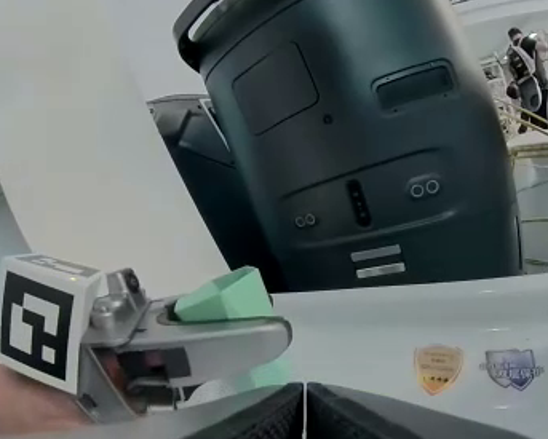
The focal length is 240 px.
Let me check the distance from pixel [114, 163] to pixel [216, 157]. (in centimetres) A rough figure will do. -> Around 54 centimetres.
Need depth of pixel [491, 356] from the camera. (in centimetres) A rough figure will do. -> Around 12 centimetres.
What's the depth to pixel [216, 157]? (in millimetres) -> Around 835 millimetres.
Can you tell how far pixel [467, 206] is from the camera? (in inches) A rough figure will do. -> Around 13 inches.
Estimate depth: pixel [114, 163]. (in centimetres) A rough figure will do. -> Around 32 centimetres.
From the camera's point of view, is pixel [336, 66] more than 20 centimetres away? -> Yes.
